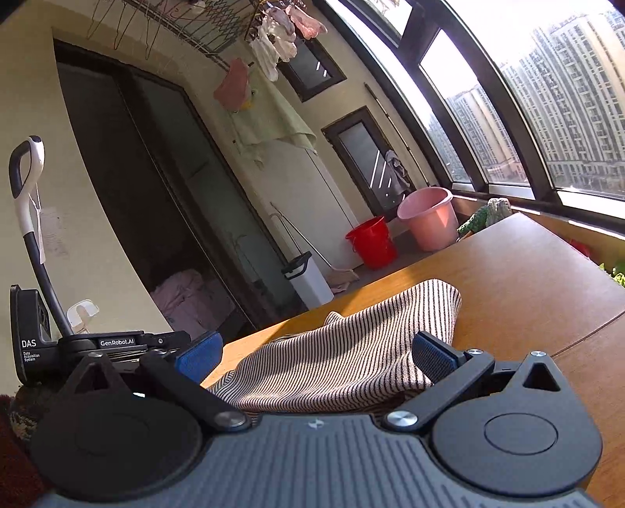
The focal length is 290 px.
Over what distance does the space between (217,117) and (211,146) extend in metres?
0.28

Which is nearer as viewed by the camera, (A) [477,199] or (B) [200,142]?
(A) [477,199]

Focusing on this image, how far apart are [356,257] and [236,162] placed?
1319mm

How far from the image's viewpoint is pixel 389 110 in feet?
6.95

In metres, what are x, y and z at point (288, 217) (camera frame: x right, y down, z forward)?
(-0.223, -0.409, 2.405)

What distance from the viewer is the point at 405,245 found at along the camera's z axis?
7.217 feet

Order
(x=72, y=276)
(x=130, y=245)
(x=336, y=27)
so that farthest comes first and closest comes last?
1. (x=336, y=27)
2. (x=130, y=245)
3. (x=72, y=276)

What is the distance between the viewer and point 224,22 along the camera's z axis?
142.5 centimetres

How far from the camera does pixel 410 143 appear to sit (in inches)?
85.56

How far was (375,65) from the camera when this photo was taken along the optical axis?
77.35 inches

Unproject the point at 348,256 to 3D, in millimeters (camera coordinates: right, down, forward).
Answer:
(275, -83, 2433)

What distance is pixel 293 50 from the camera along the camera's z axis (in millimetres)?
1251

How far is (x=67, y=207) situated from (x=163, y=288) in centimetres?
122.3

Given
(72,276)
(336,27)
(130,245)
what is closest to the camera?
(72,276)

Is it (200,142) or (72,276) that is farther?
(200,142)

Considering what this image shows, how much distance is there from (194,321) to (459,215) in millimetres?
2088

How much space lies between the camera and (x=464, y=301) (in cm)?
26.2

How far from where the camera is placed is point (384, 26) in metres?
1.29

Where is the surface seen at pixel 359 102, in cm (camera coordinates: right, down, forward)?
(36.3, -136.6, 215.3)

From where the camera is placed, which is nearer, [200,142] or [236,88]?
[236,88]

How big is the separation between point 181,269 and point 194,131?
3.846 ft

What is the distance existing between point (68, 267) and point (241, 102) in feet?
5.37

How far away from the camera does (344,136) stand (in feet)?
7.46
